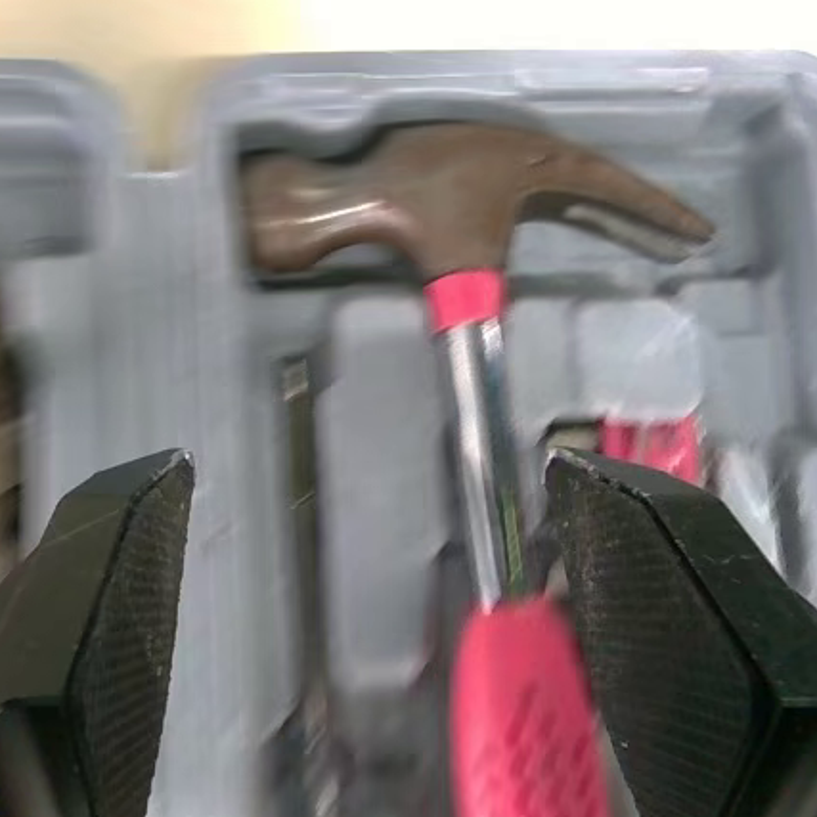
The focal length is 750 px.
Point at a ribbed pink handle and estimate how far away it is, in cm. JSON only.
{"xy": [532, 804], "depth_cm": 11.0}
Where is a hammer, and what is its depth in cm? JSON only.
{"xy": [442, 192], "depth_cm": 12.3}
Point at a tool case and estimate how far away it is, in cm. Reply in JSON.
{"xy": [150, 339], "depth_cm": 11.9}
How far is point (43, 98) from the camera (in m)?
0.119
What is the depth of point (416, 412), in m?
0.123
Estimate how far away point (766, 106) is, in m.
0.133
